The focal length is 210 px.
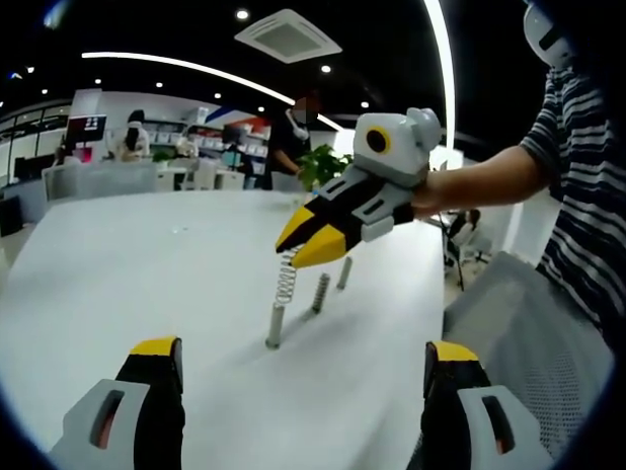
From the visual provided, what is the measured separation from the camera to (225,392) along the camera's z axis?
0.458ft

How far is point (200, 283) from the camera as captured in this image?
0.953 ft

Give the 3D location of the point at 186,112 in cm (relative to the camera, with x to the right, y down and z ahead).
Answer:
(-293.6, -292.0, 382.6)

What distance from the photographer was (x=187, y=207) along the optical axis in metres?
0.693

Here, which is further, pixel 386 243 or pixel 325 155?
pixel 325 155

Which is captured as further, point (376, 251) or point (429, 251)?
point (429, 251)

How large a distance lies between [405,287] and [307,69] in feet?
13.990

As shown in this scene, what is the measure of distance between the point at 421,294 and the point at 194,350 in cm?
42.3

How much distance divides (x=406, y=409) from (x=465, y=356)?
0.140 meters

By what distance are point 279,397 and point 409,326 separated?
0.751 feet

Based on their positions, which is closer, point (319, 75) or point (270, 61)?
point (270, 61)

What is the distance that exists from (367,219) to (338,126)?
19.423 feet

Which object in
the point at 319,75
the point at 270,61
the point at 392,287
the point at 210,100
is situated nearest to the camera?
the point at 392,287

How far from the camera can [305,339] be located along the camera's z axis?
0.766 ft

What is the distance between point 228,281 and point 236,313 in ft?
0.267

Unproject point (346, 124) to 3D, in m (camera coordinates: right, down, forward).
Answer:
(0.916, -2.974, 5.169)

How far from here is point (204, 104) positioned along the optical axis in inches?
158.39

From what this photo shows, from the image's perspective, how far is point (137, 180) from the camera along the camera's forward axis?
2.667 ft

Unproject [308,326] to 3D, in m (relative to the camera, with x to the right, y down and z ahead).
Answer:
(-0.006, 0.118, 0.259)

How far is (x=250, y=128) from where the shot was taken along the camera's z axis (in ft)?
16.263

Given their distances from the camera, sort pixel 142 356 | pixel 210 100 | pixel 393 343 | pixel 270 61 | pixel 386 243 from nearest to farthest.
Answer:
pixel 142 356, pixel 393 343, pixel 386 243, pixel 270 61, pixel 210 100

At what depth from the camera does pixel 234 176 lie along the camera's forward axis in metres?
3.111

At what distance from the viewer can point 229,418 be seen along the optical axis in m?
0.115
